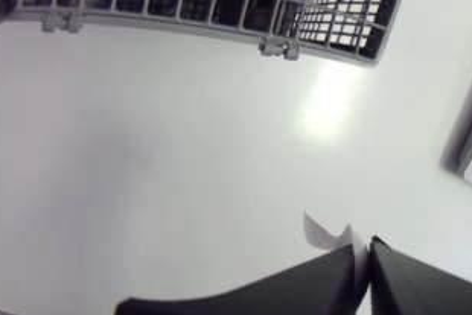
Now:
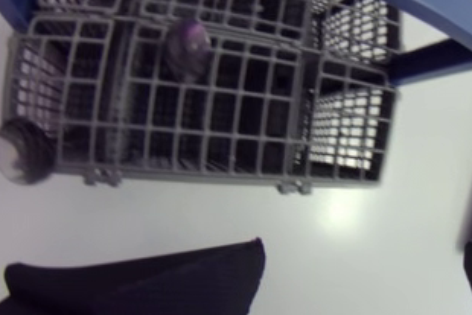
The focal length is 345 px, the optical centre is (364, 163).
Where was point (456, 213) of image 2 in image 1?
[444, 126]
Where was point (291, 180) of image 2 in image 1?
[276, 40]
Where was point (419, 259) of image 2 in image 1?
[400, 167]
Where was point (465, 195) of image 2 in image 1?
[456, 110]
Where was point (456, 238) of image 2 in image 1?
[441, 151]
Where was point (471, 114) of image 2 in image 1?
out of view
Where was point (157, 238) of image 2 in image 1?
[124, 111]
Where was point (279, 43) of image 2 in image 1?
out of view
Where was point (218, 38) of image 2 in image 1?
out of view
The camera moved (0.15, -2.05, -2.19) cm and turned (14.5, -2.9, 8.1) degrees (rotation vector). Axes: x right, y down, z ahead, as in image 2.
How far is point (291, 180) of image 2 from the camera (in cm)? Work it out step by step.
In image 1: (276, 40)
Lens distortion: too large to triangulate
Depth ~ 17.6 cm
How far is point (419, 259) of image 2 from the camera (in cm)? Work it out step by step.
In image 1: (400, 167)
Lens distortion: small
Corrected for the turn = (400, 167) rotated by (-14.5, 2.9, -8.1) degrees = (426, 250)
Shift in y = 250 - 259 = -9 px, too small to triangulate
Depth ~ 40.4 cm
